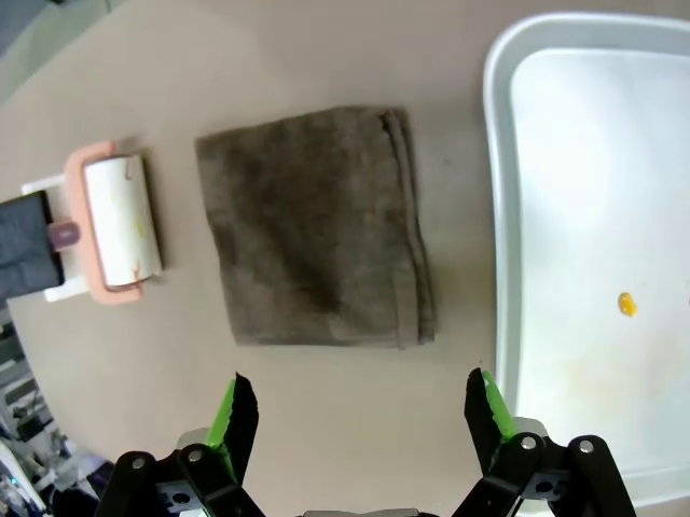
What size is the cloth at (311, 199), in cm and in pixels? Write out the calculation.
Real size ≈ 16.0 cm
Edges: (299, 115), (332, 345)
Size in pixels = √((332 - 299)² + (345 - 115)²) = 232 px
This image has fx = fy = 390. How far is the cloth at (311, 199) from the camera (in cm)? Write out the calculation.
Depth = focal length · real size / size in pixels = 390 · 16.0 / 232 = 26.9 cm
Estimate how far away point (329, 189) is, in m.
0.252
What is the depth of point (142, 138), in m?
0.307
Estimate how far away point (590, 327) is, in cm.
22.6
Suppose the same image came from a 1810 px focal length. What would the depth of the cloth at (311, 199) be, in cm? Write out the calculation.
Depth = focal length · real size / size in pixels = 1810 · 16.0 / 232 = 124.8 cm
